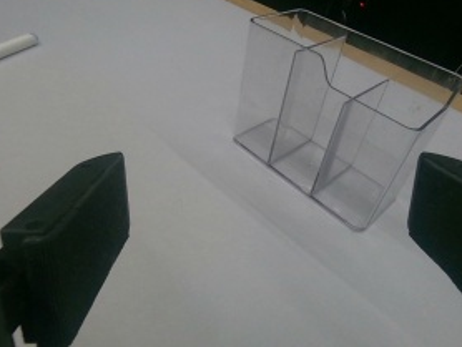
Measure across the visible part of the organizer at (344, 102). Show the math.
True size ≈ 11.5 cm
Edges: (283, 175), (366, 37)
Apparent size = √((366 - 283)² + (175 - 37)²) = 161 px
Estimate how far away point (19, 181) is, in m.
0.235
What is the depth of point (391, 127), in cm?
19.4
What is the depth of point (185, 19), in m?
0.511
